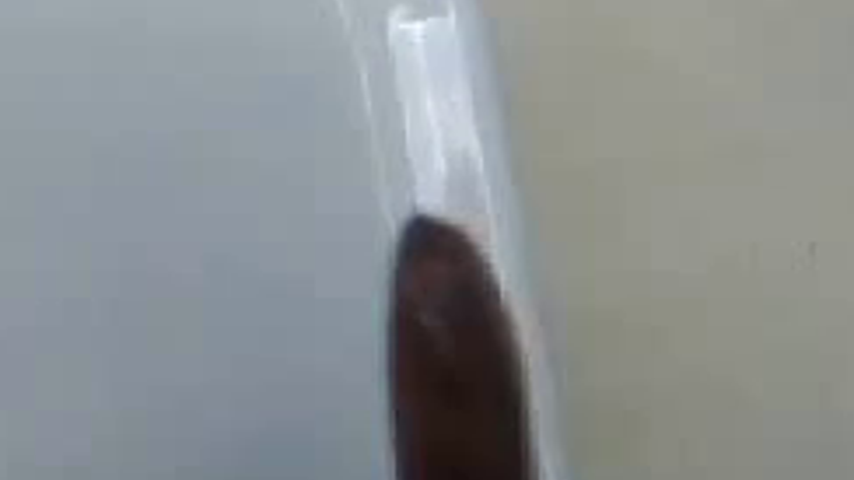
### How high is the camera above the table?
0.166 m

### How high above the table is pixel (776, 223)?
0.000 m

